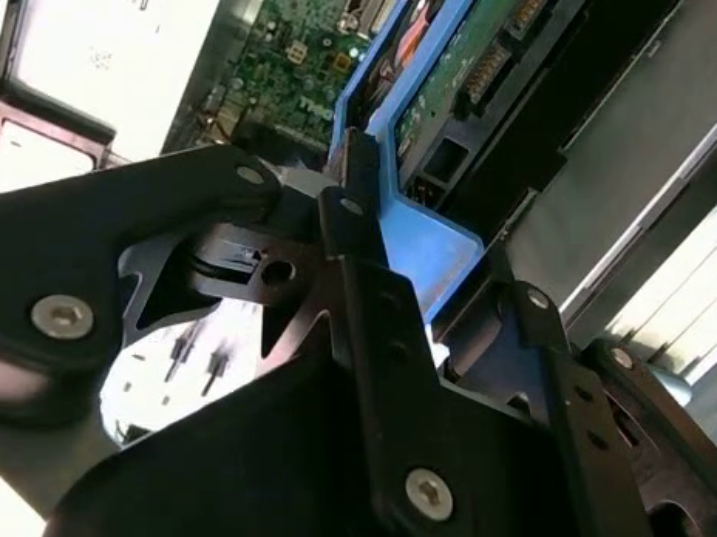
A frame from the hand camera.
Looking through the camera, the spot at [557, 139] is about 12.8 centimetres away.
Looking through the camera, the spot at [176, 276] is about 10.3 centimetres away.
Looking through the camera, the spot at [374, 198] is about 12.9 centimetres away.
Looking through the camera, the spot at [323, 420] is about 7.6 centimetres away.
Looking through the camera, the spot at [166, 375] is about 57.9 centimetres away.
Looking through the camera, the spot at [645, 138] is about 35.4 centimetres away.
